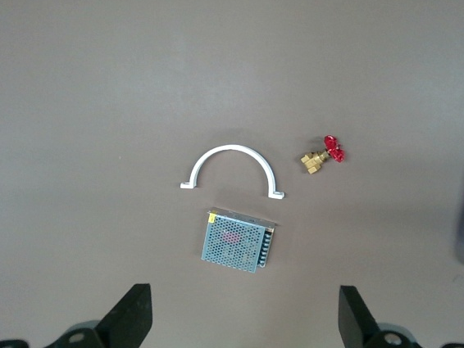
How much higher or lower than the tool line is the valve, as seen by the wrist camera? Use inches. No need to be exact. Digits only. Use signs: + is down.
-3
how far ahead along the gripper direction is the valve
Use inches. No need to be exact. Digits only.
17
Is it a move to the right to line the TCP up with the valve? Yes or no?
yes
